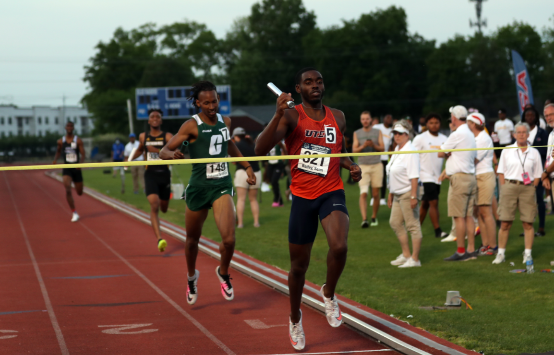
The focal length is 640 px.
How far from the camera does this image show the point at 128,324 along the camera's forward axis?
239 inches

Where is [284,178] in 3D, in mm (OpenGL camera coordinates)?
(299, -48, -25766)

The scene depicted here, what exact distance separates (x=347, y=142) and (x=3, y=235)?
1356 cm

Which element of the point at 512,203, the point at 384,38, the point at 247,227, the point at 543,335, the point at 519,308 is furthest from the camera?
the point at 384,38

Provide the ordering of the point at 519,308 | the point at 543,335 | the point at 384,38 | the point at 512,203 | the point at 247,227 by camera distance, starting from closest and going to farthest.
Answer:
the point at 543,335 < the point at 519,308 < the point at 512,203 < the point at 247,227 < the point at 384,38

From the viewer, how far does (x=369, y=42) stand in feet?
252

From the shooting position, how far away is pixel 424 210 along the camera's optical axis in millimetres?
11492

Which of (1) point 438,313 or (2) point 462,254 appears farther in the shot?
(2) point 462,254

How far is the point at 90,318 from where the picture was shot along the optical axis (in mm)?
6316

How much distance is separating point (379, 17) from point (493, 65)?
1483cm

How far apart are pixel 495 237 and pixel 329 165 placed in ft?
16.9

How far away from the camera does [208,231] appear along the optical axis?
12.7 meters

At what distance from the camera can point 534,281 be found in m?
7.35

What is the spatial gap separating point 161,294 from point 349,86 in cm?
7103

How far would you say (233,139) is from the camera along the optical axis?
13985mm

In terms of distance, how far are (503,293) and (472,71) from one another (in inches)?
2907

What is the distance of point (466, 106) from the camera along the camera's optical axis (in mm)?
77753

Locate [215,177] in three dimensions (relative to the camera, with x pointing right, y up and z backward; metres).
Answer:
(-0.63, 0.00, -6.64)

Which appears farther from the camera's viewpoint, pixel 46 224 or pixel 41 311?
pixel 46 224

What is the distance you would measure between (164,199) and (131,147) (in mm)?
13137

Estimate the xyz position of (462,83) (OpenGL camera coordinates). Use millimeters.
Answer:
(21860, 11086, -75754)

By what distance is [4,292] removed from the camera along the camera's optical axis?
761 cm
